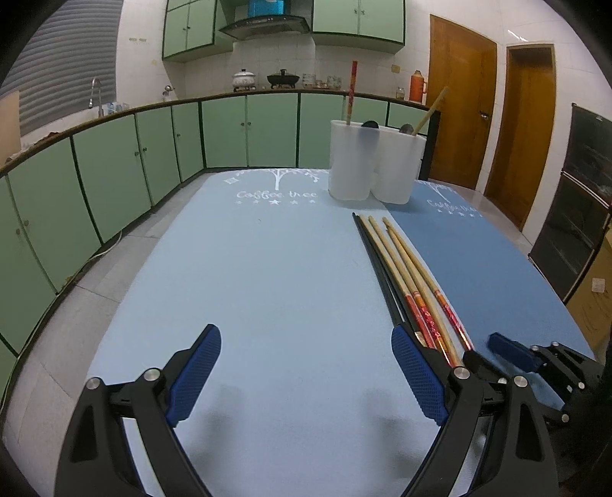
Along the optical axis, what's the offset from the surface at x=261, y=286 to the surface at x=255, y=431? -100 mm
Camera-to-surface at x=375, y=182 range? 368 mm
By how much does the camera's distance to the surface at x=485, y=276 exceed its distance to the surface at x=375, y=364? 80 mm
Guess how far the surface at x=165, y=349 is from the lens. 149 mm
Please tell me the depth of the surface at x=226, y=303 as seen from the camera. 192 mm
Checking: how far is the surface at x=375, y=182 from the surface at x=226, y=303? 306 mm
